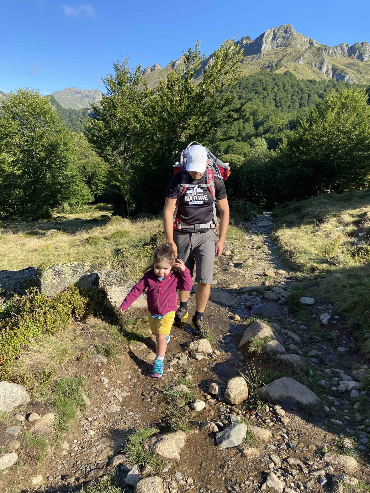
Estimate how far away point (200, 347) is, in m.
3.389
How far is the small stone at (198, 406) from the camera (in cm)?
247.5
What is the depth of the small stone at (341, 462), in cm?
186.1
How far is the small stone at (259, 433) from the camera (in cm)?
211.9
